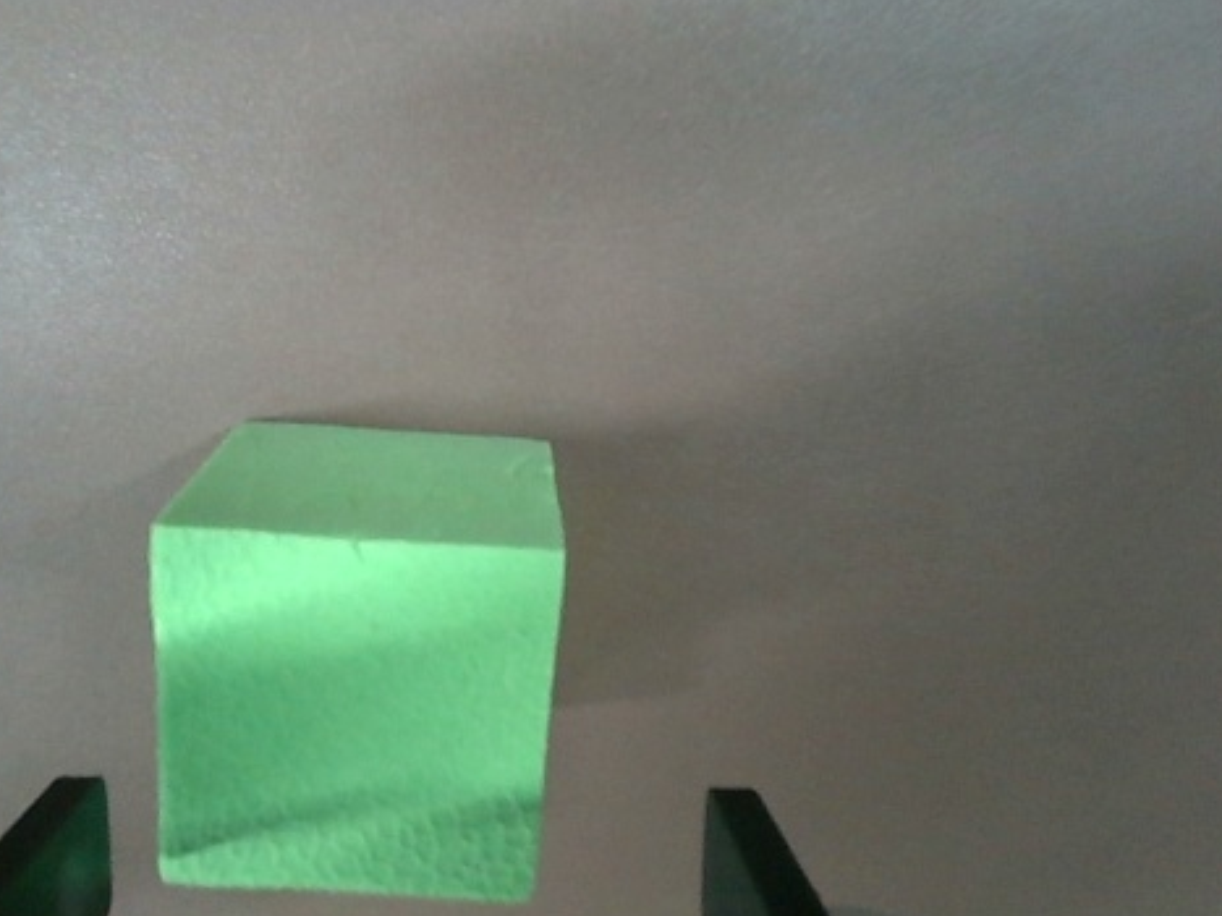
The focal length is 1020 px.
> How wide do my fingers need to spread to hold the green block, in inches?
About 2 inches
